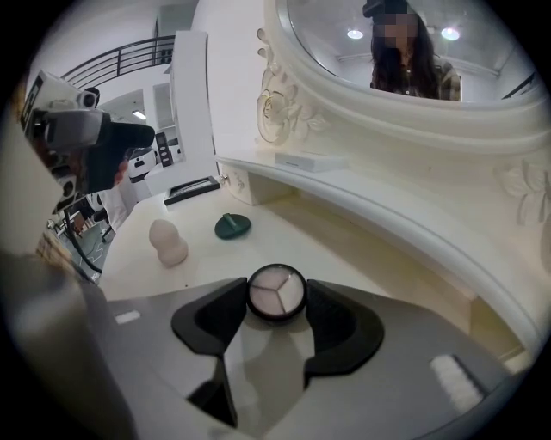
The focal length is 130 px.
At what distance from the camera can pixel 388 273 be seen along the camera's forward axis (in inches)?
4.60

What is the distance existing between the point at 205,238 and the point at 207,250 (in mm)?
27

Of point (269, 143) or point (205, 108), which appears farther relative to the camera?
point (205, 108)

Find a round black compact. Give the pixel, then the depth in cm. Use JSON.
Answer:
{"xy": [276, 292], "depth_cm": 9.6}

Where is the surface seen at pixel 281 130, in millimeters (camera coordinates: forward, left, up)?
(251, -6, 188)

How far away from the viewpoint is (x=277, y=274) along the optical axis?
0.342 feet

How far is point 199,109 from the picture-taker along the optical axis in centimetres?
74.6

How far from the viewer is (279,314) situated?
0.084 m

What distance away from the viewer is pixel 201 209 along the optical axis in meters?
0.248

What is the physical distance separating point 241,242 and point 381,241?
203 millimetres

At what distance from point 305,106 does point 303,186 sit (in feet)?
0.618

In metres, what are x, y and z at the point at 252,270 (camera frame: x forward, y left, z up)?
(0.134, 0.028, -0.059)

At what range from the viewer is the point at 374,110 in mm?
104

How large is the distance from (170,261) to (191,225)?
0.090m

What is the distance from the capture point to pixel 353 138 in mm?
153

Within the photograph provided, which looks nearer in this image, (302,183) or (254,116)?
(302,183)

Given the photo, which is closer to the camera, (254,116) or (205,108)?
(254,116)

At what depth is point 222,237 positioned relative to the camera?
0.172 m
